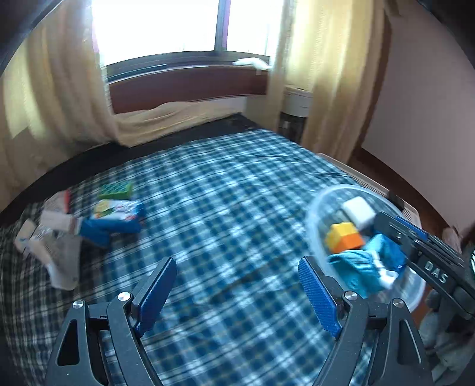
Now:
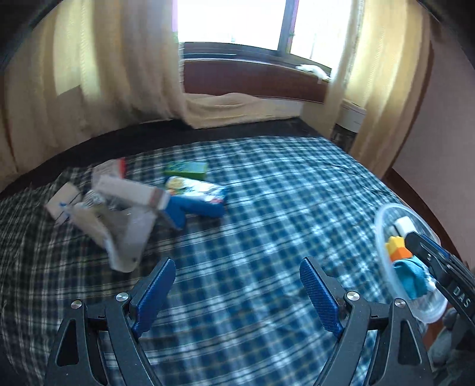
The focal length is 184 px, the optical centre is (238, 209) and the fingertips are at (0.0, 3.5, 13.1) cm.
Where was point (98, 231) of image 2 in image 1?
[46, 259]
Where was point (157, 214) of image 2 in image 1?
[81, 238]
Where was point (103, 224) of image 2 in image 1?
[48, 252]
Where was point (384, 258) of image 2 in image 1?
[320, 252]
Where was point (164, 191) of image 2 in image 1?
[77, 218]
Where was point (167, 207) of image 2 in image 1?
[80, 232]
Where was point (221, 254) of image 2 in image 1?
[137, 267]
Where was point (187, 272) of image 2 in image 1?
[112, 285]
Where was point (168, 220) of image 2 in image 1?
[89, 241]
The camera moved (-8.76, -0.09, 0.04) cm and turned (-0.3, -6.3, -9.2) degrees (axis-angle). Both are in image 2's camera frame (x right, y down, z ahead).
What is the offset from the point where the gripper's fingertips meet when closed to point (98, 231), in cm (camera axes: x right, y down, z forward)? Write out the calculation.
In image 1: (46, 259)
Lens distortion: too large to triangulate
Estimated depth ≈ 15.0 cm
Right of the camera ≈ -14.7 cm
Down from the camera ≈ 2.3 cm
From the fingertips = (right, down, depth) − fingertips = (-14.7, 2.3, 15.0) − (0.0, 3.5, 13.1) = (-14.7, -1.2, 1.9) cm
Would the fingertips close on that exact spot? no
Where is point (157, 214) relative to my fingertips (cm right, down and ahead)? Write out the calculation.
In image 1: (81, 238)
Lens distortion: too large to triangulate
Estimated depth ≈ 16.6 cm
Right of the camera ≈ -7.9 cm
Down from the camera ≈ 0.5 cm
From the fingertips = (right, down, depth) − fingertips = (-7.9, 0.5, 16.6) − (0.0, 3.5, 13.1) = (-7.9, -3.0, 3.5) cm
Would the fingertips close on that exact spot? no
